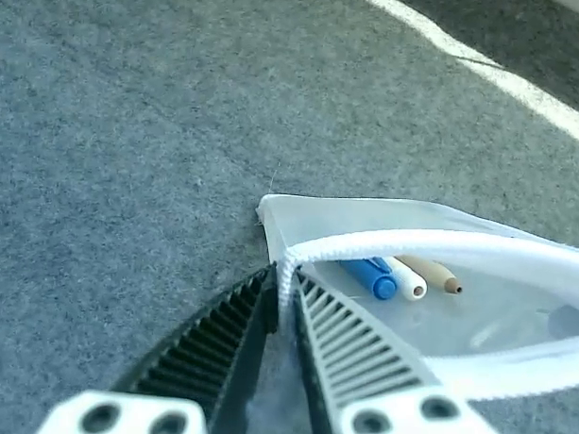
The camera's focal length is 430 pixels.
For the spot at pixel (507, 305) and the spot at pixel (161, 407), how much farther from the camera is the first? 22.6cm.
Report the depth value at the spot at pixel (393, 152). 35.2cm.
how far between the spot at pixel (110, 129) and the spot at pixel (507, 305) 32.8cm.
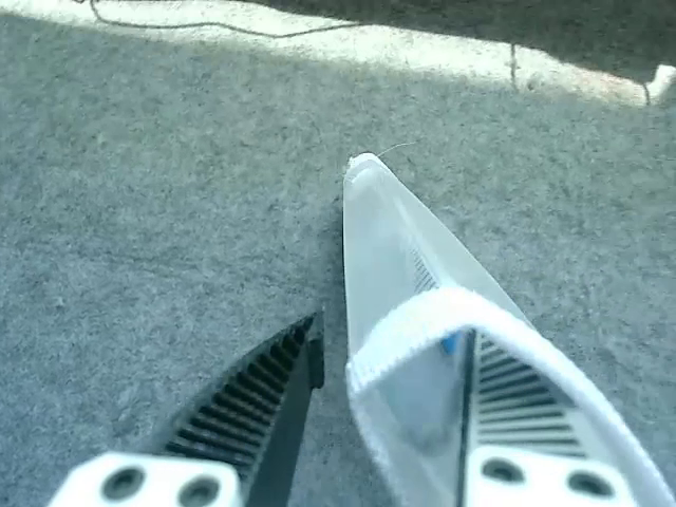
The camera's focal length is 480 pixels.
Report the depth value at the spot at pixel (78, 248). 31.4cm.
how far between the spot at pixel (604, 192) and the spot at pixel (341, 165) 18.3cm.
